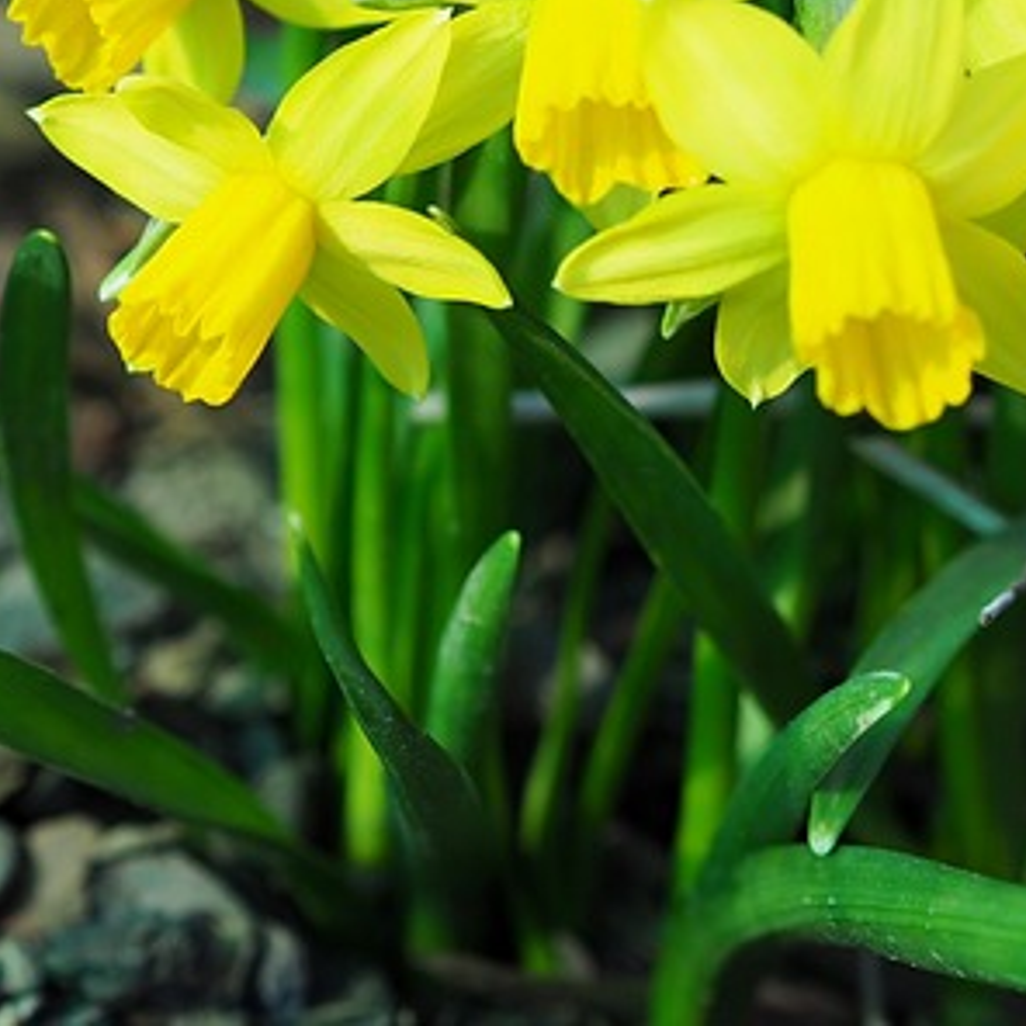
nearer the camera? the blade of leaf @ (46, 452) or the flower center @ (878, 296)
flower center
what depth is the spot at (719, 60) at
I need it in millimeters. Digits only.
396
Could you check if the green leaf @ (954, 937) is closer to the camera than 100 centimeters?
Yes.
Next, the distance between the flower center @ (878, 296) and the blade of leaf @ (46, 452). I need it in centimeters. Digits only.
12.2
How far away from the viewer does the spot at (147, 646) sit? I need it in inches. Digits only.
21.9
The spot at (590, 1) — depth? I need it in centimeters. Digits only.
41.0
